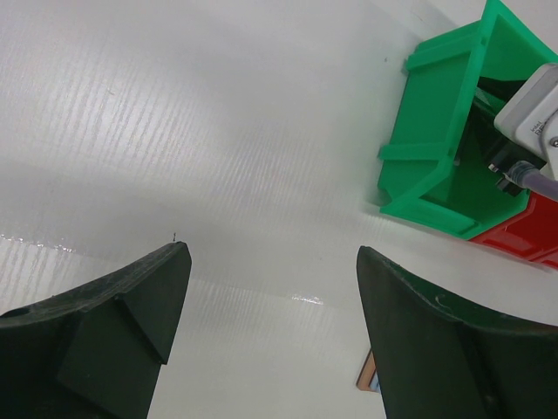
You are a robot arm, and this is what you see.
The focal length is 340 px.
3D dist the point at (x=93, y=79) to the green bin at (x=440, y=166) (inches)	10
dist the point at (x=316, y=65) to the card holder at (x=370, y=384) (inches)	13
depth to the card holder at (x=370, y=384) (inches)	14
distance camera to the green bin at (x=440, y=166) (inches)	10
